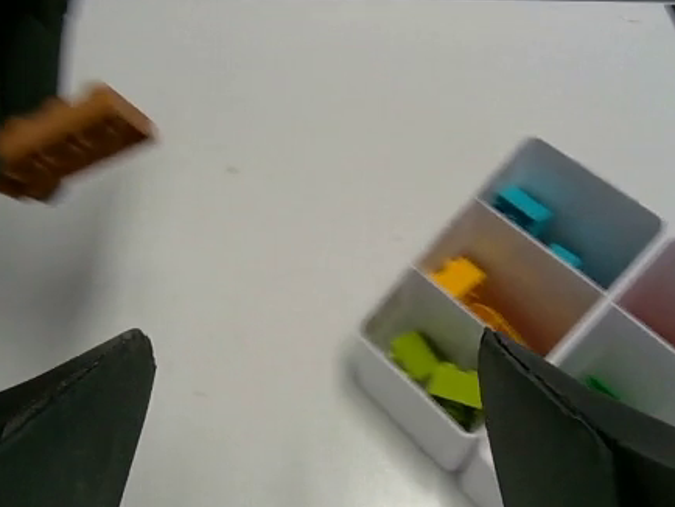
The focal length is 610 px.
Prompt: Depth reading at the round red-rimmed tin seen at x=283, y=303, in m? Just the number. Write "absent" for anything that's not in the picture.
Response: absent

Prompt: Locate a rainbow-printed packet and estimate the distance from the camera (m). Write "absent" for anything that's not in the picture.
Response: absent

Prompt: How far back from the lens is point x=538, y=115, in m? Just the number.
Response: 0.568

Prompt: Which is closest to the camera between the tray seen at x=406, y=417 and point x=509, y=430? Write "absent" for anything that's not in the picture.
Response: point x=509, y=430

